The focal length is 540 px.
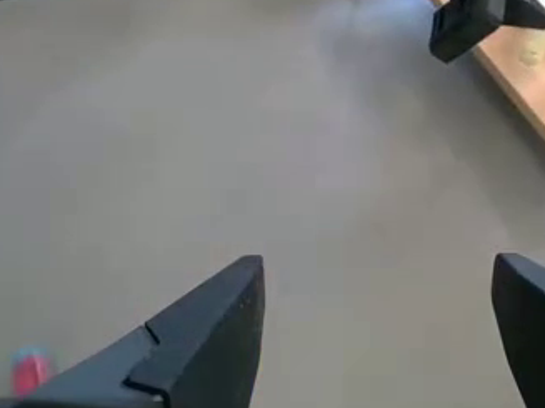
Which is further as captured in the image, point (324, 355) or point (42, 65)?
point (42, 65)

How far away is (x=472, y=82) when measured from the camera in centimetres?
52.4

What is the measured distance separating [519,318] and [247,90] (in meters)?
0.46

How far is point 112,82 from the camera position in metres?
0.54

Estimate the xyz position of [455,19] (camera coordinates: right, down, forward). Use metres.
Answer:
(0.119, -0.121, 0.340)

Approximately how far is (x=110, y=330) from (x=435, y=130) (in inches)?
12.53

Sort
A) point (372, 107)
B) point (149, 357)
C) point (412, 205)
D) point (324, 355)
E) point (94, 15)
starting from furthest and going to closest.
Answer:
point (94, 15) → point (372, 107) → point (412, 205) → point (324, 355) → point (149, 357)

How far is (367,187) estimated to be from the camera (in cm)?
45.4

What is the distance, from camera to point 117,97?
1.727 feet

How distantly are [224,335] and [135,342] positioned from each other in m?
0.01

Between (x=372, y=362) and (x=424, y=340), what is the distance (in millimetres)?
40

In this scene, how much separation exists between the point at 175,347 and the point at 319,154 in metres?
0.41

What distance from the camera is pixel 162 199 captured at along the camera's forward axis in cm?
45.7

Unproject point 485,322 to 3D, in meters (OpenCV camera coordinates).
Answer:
(0.154, 0.085, 0.377)

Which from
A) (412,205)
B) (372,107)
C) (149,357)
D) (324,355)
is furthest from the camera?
(372,107)

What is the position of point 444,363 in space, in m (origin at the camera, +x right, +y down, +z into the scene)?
(0.118, 0.109, 0.362)

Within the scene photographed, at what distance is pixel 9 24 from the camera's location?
596 mm

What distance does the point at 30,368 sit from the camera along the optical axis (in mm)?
367

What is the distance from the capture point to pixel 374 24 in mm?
583

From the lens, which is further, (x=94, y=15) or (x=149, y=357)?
(x=94, y=15)

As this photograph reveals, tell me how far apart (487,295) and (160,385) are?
0.37 meters

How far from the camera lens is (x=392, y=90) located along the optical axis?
0.52m

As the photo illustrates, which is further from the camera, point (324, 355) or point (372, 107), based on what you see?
point (372, 107)
